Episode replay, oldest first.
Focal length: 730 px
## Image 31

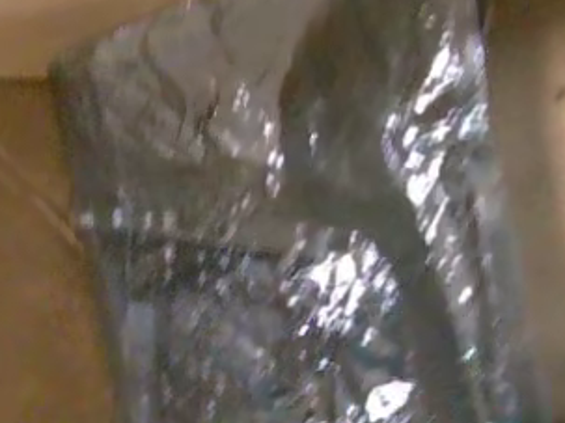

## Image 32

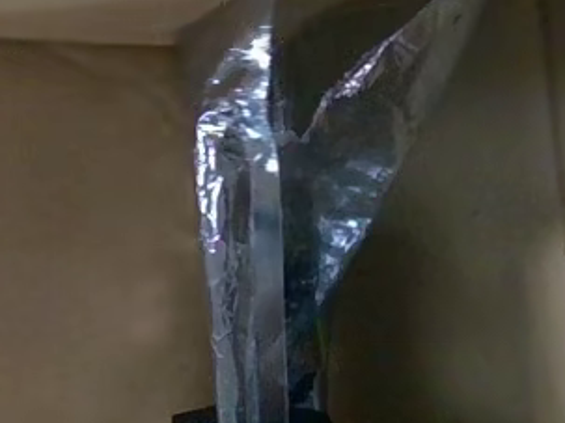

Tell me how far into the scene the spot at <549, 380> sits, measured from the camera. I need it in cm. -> ~22.7 cm
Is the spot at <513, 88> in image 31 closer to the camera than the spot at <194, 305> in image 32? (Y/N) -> Y
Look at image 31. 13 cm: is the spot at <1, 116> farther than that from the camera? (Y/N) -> Y
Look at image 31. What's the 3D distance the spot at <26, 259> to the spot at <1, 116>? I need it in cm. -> ~4.8 cm
